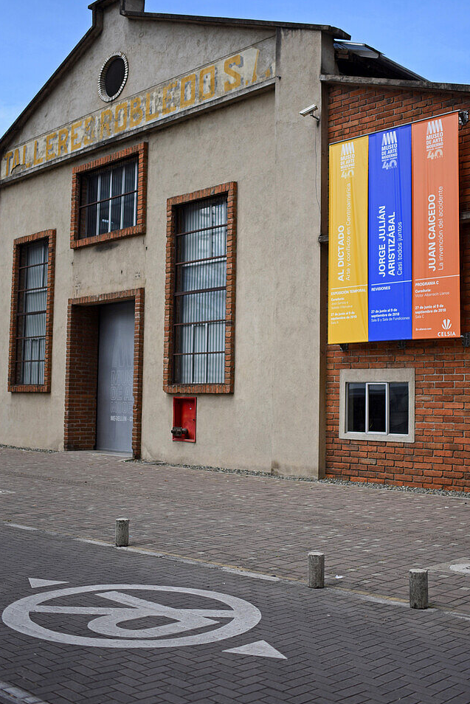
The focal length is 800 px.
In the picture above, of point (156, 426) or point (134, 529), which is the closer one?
point (134, 529)

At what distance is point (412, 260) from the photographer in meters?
13.0

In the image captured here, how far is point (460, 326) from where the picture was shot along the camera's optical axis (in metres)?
12.3

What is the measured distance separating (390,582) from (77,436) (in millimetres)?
14523

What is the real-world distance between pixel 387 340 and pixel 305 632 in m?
8.48

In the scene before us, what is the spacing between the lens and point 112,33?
66.0 feet

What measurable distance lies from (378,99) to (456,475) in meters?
6.55

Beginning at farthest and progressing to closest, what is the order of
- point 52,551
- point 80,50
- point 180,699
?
point 80,50, point 52,551, point 180,699

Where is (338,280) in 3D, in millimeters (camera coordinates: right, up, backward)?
(1822, 1257, -14140)

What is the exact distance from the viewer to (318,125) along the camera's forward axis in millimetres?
14693

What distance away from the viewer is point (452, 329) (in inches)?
487

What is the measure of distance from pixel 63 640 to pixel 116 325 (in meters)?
15.4

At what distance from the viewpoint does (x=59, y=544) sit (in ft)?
27.3

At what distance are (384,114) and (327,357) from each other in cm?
436

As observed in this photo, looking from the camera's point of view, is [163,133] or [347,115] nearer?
[347,115]

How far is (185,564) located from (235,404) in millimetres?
8655

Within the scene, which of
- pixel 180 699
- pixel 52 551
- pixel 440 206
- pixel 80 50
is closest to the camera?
pixel 180 699

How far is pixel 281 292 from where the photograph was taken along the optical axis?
15.1m

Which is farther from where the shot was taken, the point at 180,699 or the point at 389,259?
the point at 389,259

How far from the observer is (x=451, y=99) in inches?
508

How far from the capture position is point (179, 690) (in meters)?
4.21

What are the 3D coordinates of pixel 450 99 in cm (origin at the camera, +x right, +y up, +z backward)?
(348, 407, -1292)

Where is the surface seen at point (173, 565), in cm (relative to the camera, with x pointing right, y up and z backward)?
(-57, -197, -741)
